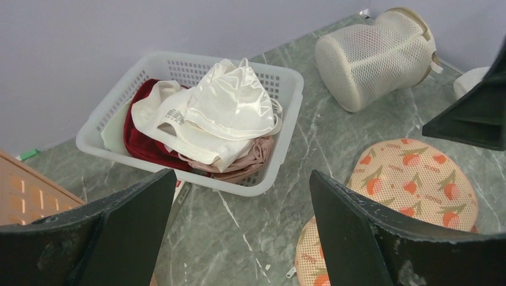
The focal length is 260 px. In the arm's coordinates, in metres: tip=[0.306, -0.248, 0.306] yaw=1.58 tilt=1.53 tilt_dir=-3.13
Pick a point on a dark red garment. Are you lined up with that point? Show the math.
Dark red garment: pixel (140, 146)
Going straight down, the gripper lands at: (264, 274)
Gap right in the image ≈ -0.225 m
Gap up in the image ≈ 0.206 m
Image right, in the arm's axes = (cos(yaw), sin(yaw)) = (cos(1.58), sin(1.58)) = (-0.009, 1.000)
Image up, in the arm's axes = (-sin(yaw), cos(yaw)) = (-1.000, -0.009)
Move = gap right × image right + gap up × image up = -0.225 × (-0.009, 1.000) + 0.206 × (-1.000, -0.009) = (-0.204, -0.227) m
Goal = tip + move = (0.306, -0.248) + (-0.204, -0.227) = (0.102, -0.475) m
Distance to move = √((-0.204)² + (-0.227)²) = 0.305 m
Lined up (within 0.02 m)? 0.305 ≥ 0.02, so no
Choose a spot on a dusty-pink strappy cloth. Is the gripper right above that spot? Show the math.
Dusty-pink strappy cloth: pixel (250, 161)
Going straight down, the gripper lands at: (264, 274)
Gap right in the image ≈ -0.018 m
Gap up in the image ≈ 0.159 m
Image right, in the arm's axes = (cos(yaw), sin(yaw)) = (cos(1.58), sin(1.58)) = (-0.009, 1.000)
Image up, in the arm's axes = (-sin(yaw), cos(yaw)) = (-1.000, -0.009)
Move = gap right × image right + gap up × image up = -0.018 × (-0.009, 1.000) + 0.159 × (-1.000, -0.009) = (-0.159, -0.019) m
Goal = tip + move = (0.306, -0.248) + (-0.159, -0.019) = (0.147, -0.267) m
Distance to move = √((-0.159)² + (-0.019)²) = 0.160 m
Lined up (within 0.02 m)? 0.160 ≥ 0.02, so no
